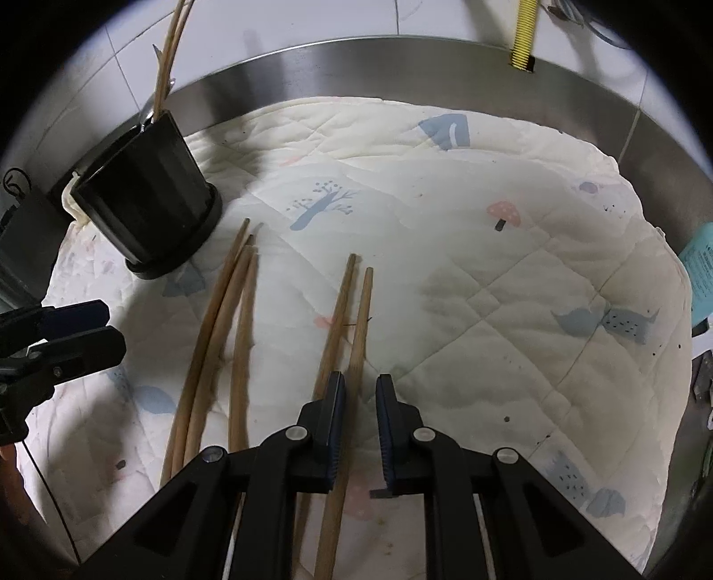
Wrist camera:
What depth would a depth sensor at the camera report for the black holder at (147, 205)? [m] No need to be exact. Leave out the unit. 0.14
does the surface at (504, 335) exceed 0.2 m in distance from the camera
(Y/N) N
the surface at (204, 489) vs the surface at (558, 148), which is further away surface at (558, 148)
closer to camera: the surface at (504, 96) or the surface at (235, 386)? surface at (235, 386)
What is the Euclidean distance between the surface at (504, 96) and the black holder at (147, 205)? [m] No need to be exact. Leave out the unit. 0.33
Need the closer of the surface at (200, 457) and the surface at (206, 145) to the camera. surface at (200, 457)
